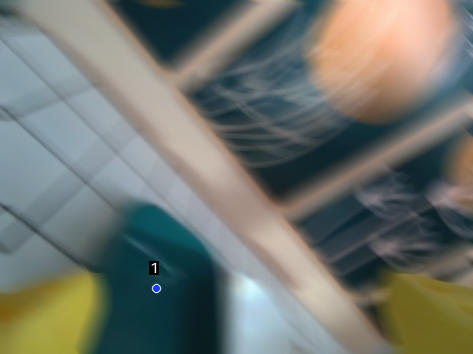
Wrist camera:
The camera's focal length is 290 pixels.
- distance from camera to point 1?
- 36.3 cm
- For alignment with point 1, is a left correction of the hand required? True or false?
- True
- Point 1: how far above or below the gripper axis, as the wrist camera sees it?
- 21.2 cm down
